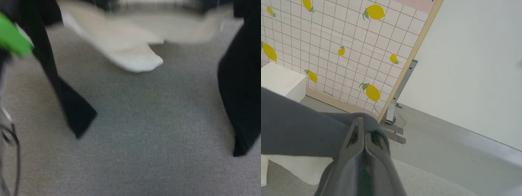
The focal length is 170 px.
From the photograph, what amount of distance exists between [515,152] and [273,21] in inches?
65.18

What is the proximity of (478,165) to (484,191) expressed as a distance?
6.14 inches

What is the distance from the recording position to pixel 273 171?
28.9cm

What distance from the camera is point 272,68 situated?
0.818 meters

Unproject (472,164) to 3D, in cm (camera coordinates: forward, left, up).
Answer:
(107.5, -46.9, -39.3)

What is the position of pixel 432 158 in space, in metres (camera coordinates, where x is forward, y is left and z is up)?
(0.997, -0.227, -0.337)

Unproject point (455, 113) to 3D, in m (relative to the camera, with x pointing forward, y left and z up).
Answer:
(1.098, -0.374, -0.097)

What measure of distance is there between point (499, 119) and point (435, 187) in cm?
82.4

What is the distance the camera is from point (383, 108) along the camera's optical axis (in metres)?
0.921

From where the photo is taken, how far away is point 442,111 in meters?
1.099

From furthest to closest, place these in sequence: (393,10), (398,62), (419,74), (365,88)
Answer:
1. (419,74)
2. (365,88)
3. (398,62)
4. (393,10)

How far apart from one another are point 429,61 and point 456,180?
2.084ft

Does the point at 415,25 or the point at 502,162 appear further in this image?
the point at 502,162

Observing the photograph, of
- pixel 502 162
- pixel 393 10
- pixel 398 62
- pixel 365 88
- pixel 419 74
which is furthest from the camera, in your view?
pixel 502 162

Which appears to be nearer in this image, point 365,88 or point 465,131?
point 365,88

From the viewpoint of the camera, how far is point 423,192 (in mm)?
403

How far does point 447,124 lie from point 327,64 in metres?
0.874

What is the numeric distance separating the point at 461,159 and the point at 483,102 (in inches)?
13.82

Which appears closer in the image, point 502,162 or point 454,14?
point 454,14

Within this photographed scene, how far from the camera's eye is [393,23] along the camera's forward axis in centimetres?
67.8

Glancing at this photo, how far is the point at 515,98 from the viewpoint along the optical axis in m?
0.990

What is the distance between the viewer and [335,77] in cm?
84.8

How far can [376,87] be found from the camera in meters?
0.850
